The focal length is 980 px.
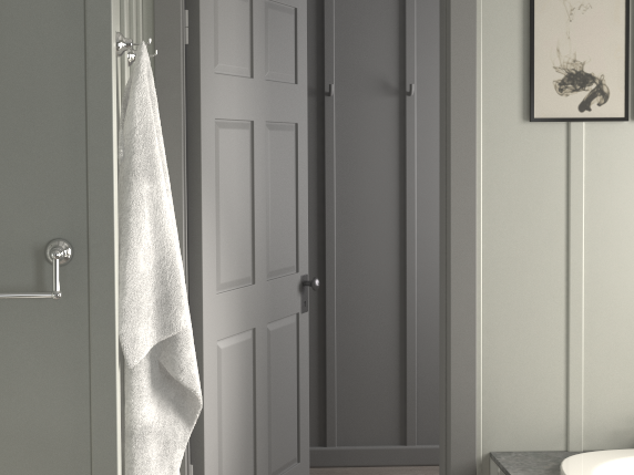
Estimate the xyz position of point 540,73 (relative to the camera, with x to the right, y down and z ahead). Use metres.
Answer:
(0.70, -0.52, 3.11)

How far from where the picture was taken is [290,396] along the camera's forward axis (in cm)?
375

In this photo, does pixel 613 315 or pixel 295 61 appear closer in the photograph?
pixel 613 315

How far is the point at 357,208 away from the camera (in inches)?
174

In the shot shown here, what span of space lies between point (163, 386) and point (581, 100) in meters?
1.66

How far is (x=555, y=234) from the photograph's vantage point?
10.4 ft

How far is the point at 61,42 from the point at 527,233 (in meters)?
1.73

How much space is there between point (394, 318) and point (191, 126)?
1.74 meters

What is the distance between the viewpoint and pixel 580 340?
10.5ft

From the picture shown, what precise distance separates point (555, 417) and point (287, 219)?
117 centimetres

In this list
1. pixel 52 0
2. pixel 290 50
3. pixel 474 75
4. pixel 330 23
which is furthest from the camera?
pixel 330 23

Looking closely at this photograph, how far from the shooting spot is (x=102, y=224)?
2.01 meters

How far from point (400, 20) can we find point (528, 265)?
162cm

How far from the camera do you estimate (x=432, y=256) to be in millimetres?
4485

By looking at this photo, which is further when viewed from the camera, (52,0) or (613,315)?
(613,315)

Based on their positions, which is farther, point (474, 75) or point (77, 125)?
point (474, 75)

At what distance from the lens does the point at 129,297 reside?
207cm

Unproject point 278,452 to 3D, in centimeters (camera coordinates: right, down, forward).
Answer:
(-15, 79, 366)

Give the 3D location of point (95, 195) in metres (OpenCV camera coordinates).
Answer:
(-0.46, -0.09, 2.00)

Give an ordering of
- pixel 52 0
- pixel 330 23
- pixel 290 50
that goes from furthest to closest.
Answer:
pixel 330 23 → pixel 290 50 → pixel 52 0

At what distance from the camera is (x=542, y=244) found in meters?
3.18

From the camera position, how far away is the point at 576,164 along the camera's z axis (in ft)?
10.4

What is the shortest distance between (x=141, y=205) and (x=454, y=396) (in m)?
1.46
